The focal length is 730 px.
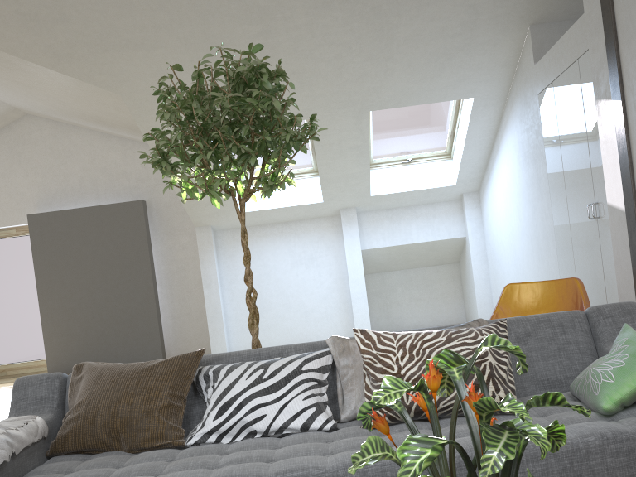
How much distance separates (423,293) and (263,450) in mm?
8068

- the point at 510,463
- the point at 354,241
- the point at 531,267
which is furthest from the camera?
the point at 354,241

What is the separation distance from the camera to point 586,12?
4662 millimetres

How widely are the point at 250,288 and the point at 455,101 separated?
5.31 meters

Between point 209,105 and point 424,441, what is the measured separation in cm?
240

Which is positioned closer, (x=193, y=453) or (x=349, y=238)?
(x=193, y=453)

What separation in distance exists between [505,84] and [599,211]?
2383 millimetres

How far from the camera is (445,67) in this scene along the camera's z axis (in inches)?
271

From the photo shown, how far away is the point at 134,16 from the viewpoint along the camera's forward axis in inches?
232

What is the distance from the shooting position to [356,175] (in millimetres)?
8574

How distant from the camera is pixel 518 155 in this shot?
726 cm

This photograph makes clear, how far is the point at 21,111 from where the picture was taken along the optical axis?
408 inches

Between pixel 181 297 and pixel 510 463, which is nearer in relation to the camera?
pixel 510 463

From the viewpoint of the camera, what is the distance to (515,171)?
7446mm

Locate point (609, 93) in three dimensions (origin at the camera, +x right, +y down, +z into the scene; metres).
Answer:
(1.74, -0.86, 4.42)

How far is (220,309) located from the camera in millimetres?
9328

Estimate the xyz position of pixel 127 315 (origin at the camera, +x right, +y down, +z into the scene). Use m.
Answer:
(-2.62, 1.05, 10.07)

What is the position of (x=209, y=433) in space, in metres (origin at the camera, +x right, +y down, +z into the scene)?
(-0.38, 0.68, 2.54)

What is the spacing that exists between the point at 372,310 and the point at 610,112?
617 centimetres

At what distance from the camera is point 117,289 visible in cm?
1009

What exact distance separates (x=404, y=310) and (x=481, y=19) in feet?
16.0

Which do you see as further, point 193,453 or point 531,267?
point 531,267

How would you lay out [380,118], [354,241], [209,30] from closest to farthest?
[209,30], [380,118], [354,241]
